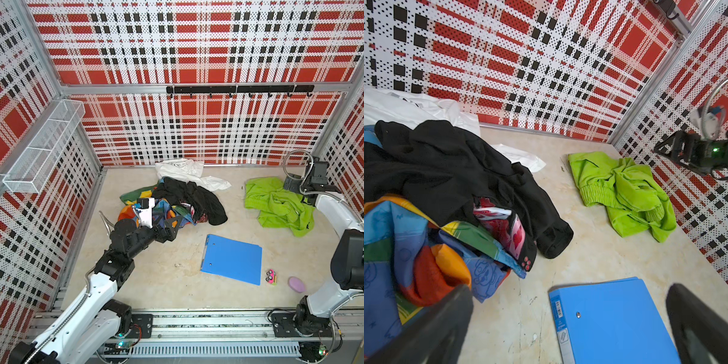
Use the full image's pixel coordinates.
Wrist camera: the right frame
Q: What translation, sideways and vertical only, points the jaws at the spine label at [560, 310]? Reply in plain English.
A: 0.4 inches to the left and 8.6 inches down, roughly.
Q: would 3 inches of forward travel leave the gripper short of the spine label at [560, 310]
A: Yes.
